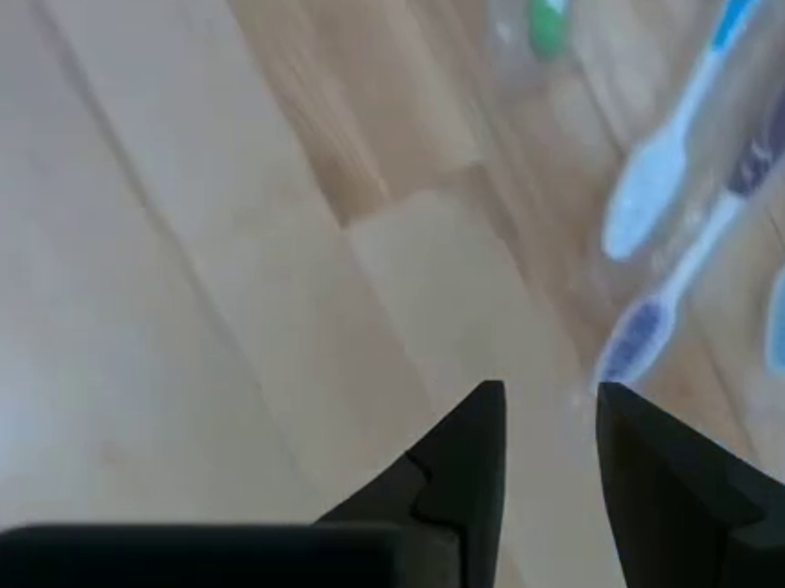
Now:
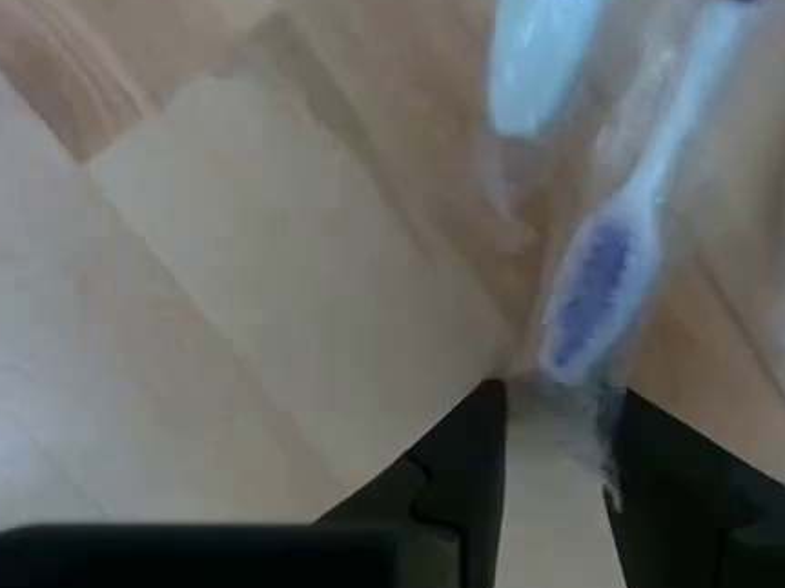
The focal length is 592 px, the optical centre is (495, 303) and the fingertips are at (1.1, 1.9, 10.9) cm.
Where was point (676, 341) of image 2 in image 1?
[683, 391]
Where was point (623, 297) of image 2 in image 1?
[651, 348]
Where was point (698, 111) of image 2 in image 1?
[711, 249]
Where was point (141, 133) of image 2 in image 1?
[384, 217]
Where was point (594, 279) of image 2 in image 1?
[636, 334]
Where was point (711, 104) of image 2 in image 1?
[719, 250]
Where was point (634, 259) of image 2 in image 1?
[661, 327]
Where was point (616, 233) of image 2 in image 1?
[654, 309]
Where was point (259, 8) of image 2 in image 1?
[469, 156]
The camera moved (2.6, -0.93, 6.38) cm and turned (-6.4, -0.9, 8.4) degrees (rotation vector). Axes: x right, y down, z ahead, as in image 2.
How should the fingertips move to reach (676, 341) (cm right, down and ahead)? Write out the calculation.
In image 1: (683, 391)
Lens distortion: small
Corrected for the turn = (683, 391) rotated by (6.4, 0.9, -8.4) degrees = (698, 296)
Parallax in y = 296 − 341 = -45 px
Pixels from centre = 296 − 303 = -7 px
Depth = (focal length × move down − pixels from centre × move ahead) ÷ parallax = (592 × (-0.93) − (-7) × 6.38) ÷ (-45) = (-550.56 − (-44.66)) ÷ (-45) = -505.9 ÷ (-45) = 11.2 cm
Right of the camera = (x − centre x) × depth ÷ focal length = (676 − 495) × 11.2 ÷ 592 = 3.4 cm
Down from the camera = (y − centre y) × depth ÷ focal length = (341 − 303) × 11.2 ÷ 592 = 0.7 cm
From the fingertips = (right, down, depth) − fingertips = (3.4, 0.7, 11.2) − (1.1, 1.9, 10.9) = (2.3, -1.2, 0.3) cm
Would the fingertips close on that exact spot? maybe
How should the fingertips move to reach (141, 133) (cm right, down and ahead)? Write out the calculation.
In image 1: (384, 217)
Lens distortion: small
Corrected for the turn = (384, 217) rotated by (6.4, 0.9, -8.4) degrees = (375, 166)
Parallax in x = 375 − 141 = 234 px
Pixels from centre = 375 − 495 = -120 px
Depth = (focal length × move right − pixels from centre × move ahead) ÷ parallax = (592 × 2.6 − (-120) × 6.38) ÷ 234 = (1539.2 − (-765.6)) ÷ 234 = 2304.8 ÷ 234 = 9.8 cm
Right of the camera = (x − centre x) × depth ÷ focal length = (141 − 495) × 9.8 ÷ 592 = -5.9 cm
Down from the camera = (y − centre y) × depth ÷ focal length = (133 − 303) × 9.8 ÷ 592 = -2.8 cm
From the fingertips = (right, down, depth) − fingertips = (-5.9, -2.8, 9.8) − (1.1, 1.9, 10.9) = (-7.0, -4.7, -1.1) cm
Would the fingertips close on that exact spot? no
